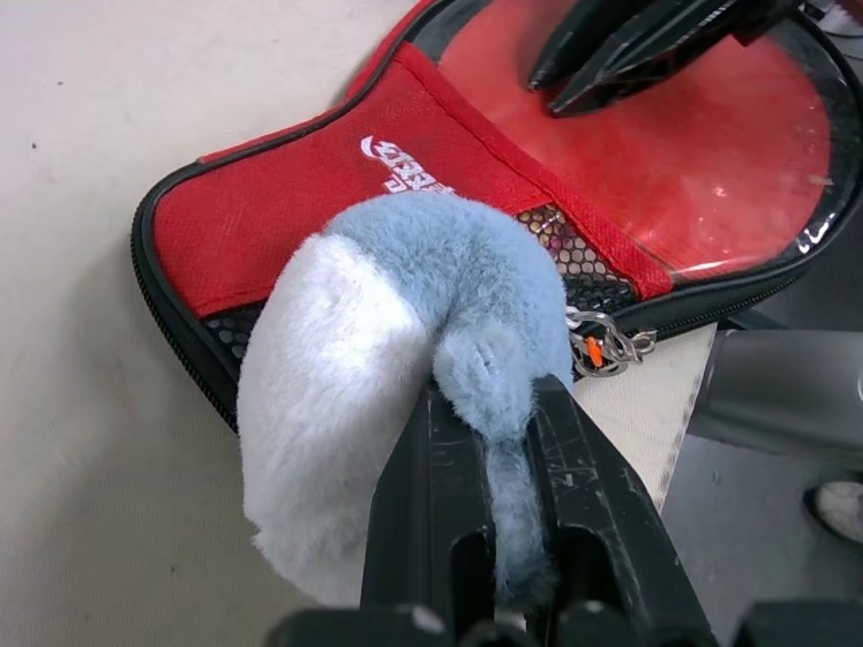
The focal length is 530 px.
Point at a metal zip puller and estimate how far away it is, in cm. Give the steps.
Location: (607, 353)
Opposite edges: (602, 376), (613, 318)
Span in pixels = sqrt((613 - 602)^2 + (376 - 318)^2) = 59 px
Actual span ≈ 1.7 cm
Distance from the camera = focal length * actual span / span in pixels = 530 * 1.7 / 59 = 15.3 cm
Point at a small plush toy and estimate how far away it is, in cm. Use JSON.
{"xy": [418, 286], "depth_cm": 9.7}
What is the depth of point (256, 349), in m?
0.098
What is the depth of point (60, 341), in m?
0.138
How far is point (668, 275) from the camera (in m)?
0.158
